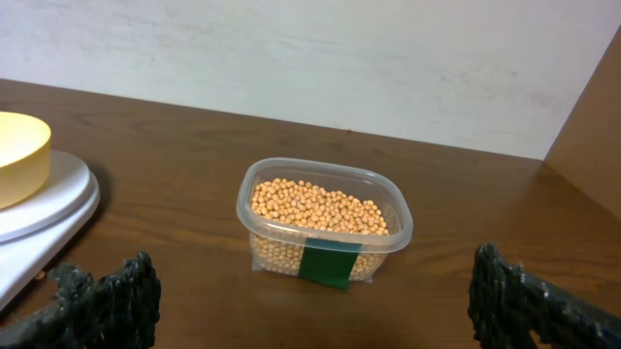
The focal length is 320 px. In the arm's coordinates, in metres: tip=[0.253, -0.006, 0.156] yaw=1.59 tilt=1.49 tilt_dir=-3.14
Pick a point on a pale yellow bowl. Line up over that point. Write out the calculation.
Pale yellow bowl: at (24, 131)
Spot straight below the gripper: below the picture
Error right in the picture ≈ -0.261 m
Error up in the picture ≈ 0.210 m
Picture right, in the arm's axes = (cos(yaw), sin(yaw)) = (cos(1.59), sin(1.59)) = (-0.019, 1.000)
Picture up, in the arm's axes = (-sin(yaw), cos(yaw)) = (-1.000, -0.019)
Move = error right * picture right + error up * picture up = -0.261 * (-0.019, 1.000) + 0.210 * (-1.000, -0.019) = (-0.205, -0.265) m
Goal = tip + move = (0.253, -0.006) + (-0.205, -0.265) = (0.048, -0.271) m
Distance to move = sqrt((-0.205)^2 + (-0.265)^2) = 0.335 m
Already lined up (within 0.02 m)? 0.335 >= 0.02, so no
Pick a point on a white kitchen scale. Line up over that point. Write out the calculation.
White kitchen scale: at (42, 221)
Spot straight below the gripper: below the picture
Error right in the picture ≈ -0.209 m
Error up in the picture ≈ 0.142 m
Picture right, in the arm's axes = (cos(yaw), sin(yaw)) = (cos(1.59), sin(1.59)) = (-0.019, 1.000)
Picture up, in the arm's axes = (-sin(yaw), cos(yaw)) = (-1.000, -0.019)
Move = error right * picture right + error up * picture up = -0.209 * (-0.019, 1.000) + 0.142 * (-1.000, -0.019) = (-0.138, -0.212) m
Goal = tip + move = (0.253, -0.006) + (-0.138, -0.212) = (0.115, -0.218) m
Distance to move = sqrt((-0.138)^2 + (-0.212)^2) = 0.253 m
Already lined up (within 0.02 m)? 0.253 >= 0.02, so no
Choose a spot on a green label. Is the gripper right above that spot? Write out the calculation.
Green label: at (326, 266)
Spot straight below the gripper: below the picture
Error right in the picture ≈ 0.035 m
Error up in the picture ≈ 0.135 m
Picture right, in the arm's axes = (cos(yaw), sin(yaw)) = (cos(1.59), sin(1.59)) = (-0.019, 1.000)
Picture up, in the arm's axes = (-sin(yaw), cos(yaw)) = (-1.000, -0.019)
Move = error right * picture right + error up * picture up = 0.035 * (-0.019, 1.000) + 0.135 * (-1.000, -0.019) = (-0.136, 0.032) m
Goal = tip + move = (0.253, -0.006) + (-0.136, 0.032) = (0.117, 0.026) m
Distance to move = sqrt((-0.136)^2 + 0.032^2) = 0.140 m
Lined up (within 0.02 m)? 0.140 >= 0.02, so no
